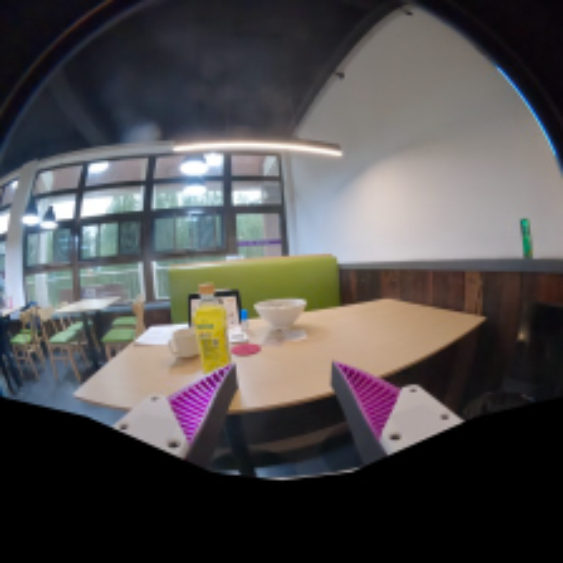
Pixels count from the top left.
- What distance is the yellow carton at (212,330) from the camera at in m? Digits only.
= 0.37
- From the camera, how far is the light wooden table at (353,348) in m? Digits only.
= 0.58
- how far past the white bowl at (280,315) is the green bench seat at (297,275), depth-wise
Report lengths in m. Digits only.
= 0.90
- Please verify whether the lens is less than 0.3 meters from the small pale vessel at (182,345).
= no
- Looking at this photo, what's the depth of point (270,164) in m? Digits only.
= 3.49
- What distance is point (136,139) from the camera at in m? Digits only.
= 2.32
